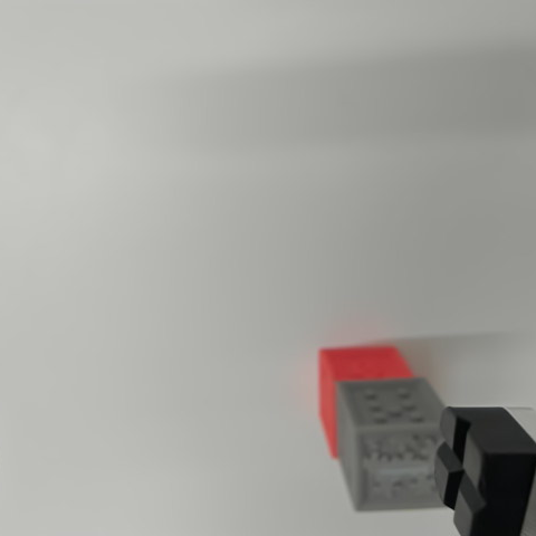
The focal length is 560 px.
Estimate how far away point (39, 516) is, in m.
0.448
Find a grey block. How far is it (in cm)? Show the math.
Pixel: (389, 418)
Opposite edges: (389, 380), (393, 508)
Size in the image = √((393 − 389)² + (508 − 380)²) = 128 px
Physical size ≈ 7.2 cm
Distance = focal length × physical size ÷ size in the image = 560 × 7.2 ÷ 128 = 31.5 cm
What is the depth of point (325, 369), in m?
0.386
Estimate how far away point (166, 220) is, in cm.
38.0
